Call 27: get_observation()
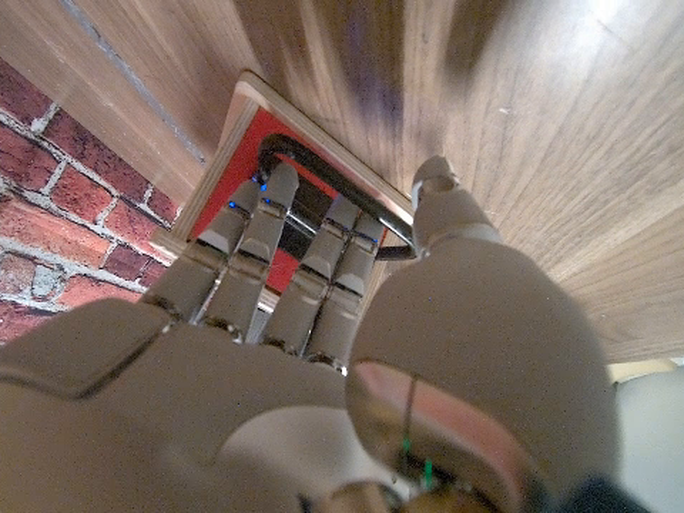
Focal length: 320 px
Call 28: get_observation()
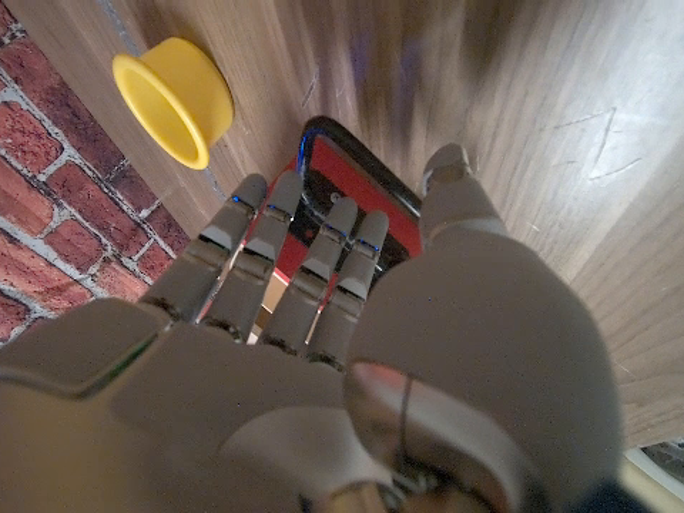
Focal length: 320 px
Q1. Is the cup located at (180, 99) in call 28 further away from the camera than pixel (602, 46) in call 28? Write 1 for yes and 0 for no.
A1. 1

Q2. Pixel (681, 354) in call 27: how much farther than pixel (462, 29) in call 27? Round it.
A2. About 14 cm further away.

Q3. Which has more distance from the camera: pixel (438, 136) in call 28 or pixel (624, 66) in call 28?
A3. Pixel (438, 136) in call 28 sits farther back.

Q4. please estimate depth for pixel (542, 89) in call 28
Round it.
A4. It's about 13 cm away.

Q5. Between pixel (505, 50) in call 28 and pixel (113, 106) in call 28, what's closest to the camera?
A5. Pixel (505, 50) in call 28 is in front.

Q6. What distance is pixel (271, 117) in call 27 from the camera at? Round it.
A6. Approximately 20 cm.

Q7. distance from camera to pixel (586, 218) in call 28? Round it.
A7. 16 cm.

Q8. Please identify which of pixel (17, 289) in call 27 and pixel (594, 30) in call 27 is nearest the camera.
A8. That would be pixel (594, 30) in call 27.

